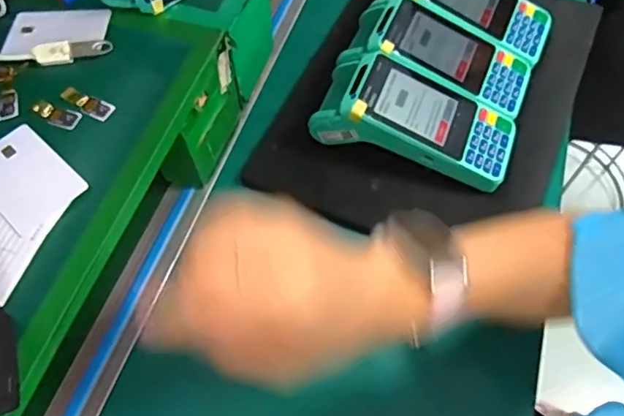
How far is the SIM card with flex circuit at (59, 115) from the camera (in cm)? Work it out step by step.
Edges: (31, 107), (78, 123)
True span ≈ 3.8 cm
Span in the image = √((78 − 31)² + (123 − 107)²) = 50 px
Focal length ≈ 510 px
Depth = focal length × true span ÷ span in the image = 510 × 3.8 ÷ 50 = 38.8 cm
